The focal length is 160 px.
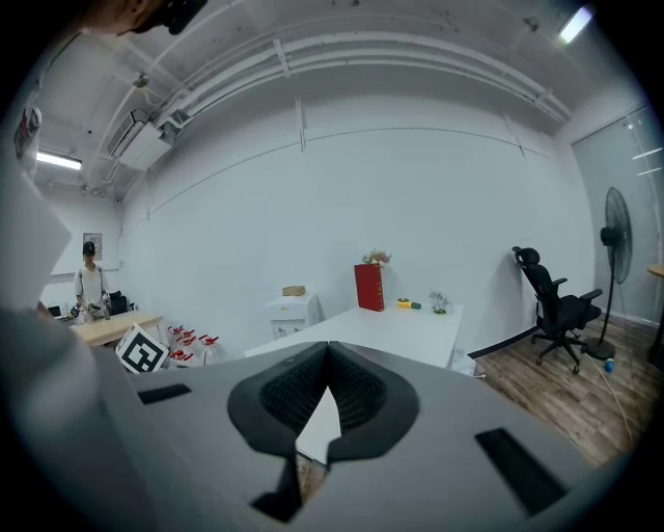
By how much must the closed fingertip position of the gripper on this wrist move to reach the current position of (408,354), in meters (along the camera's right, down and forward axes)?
(0.256, 0.235, 0.327)

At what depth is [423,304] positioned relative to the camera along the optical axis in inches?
32.89

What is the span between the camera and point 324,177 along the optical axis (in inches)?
48.36

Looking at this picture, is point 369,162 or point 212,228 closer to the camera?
point 369,162

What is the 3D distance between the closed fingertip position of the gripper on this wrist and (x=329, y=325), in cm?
70.9

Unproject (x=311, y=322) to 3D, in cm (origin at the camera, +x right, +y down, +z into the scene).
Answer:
(-12.6, 38.3, 100.6)

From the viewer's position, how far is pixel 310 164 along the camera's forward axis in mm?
1240

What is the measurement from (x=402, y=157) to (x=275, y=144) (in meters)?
1.198

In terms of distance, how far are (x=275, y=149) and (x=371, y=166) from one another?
943 mm

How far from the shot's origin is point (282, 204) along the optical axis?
1.283m

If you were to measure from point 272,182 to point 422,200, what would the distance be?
131.9 cm

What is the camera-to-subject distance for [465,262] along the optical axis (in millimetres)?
1090

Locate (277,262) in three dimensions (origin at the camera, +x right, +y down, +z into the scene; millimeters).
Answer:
(-454, -24, 1302)

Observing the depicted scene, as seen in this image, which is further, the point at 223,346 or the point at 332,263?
the point at 223,346

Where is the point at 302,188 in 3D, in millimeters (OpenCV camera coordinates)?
(-241, -656, 1256)

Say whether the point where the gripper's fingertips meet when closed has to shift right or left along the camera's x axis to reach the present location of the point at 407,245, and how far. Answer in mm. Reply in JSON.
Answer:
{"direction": "right", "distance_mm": 610}

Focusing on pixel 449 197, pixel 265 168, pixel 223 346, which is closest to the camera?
pixel 449 197

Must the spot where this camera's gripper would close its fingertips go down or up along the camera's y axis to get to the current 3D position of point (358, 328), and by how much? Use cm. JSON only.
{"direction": "down", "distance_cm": 24.1}

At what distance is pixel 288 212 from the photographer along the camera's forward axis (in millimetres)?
1277

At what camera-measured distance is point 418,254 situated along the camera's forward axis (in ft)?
3.766

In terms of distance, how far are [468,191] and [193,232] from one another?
2840 mm

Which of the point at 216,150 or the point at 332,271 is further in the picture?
the point at 216,150

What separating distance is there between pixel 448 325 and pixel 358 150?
143.5cm

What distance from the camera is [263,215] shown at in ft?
4.299

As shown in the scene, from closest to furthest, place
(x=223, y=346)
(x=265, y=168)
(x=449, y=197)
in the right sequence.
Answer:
1. (x=449, y=197)
2. (x=265, y=168)
3. (x=223, y=346)

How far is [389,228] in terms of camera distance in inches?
46.19

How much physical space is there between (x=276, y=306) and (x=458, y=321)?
3.327 feet
